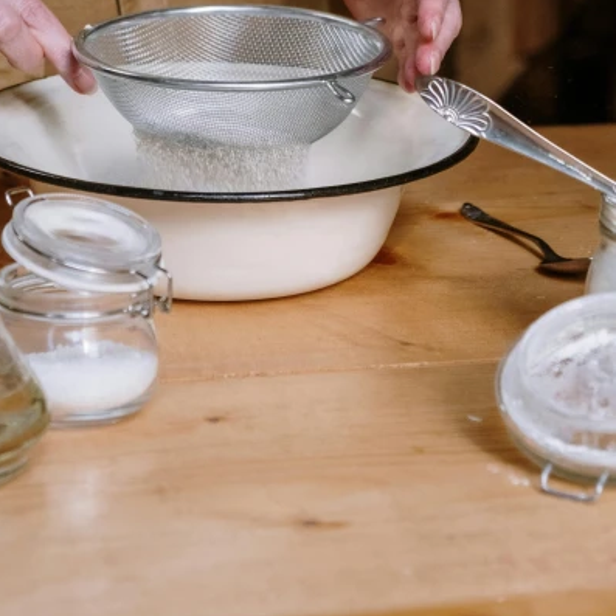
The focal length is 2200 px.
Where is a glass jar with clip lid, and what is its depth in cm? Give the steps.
Pixel: (84, 303)
Edges: (59, 194), (109, 421)
Size in pixels = sqrt((109 - 59)^2 + (421 - 194)^2) = 232 px
Physical size: about 12.1 cm
Depth = focal length * physical size / size in pixels = 2200 * 12.1 / 232 = 114.7 cm
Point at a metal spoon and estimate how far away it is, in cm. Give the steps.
Pixel: (545, 249)
Edges: (461, 207), (585, 275)
Size in pixels = sqrt((585 - 461)^2 + (275 - 207)^2) = 141 px
Physical size: about 8.8 cm
Depth = focal length * physical size / size in pixels = 2200 * 8.8 / 141 = 137.3 cm
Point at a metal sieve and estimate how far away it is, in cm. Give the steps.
Pixel: (235, 72)
Edges: (79, 56), (380, 65)
Size in pixels = sqrt((380 - 79)^2 + (65 - 56)^2) = 301 px
Physical size: about 19.3 cm
Depth = focal length * physical size / size in pixels = 2200 * 19.3 / 301 = 141.1 cm
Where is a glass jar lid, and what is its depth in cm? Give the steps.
Pixel: (83, 241)
Edges: (8, 224), (159, 261)
Size in pixels = sqrt((159 - 8)^2 + (261 - 224)^2) = 155 px
Physical size: about 8.0 cm
Depth = focal length * physical size / size in pixels = 2200 * 8.0 / 155 = 113.5 cm
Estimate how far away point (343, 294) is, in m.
1.320
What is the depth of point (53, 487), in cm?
109.6
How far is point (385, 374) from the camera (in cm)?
121.1
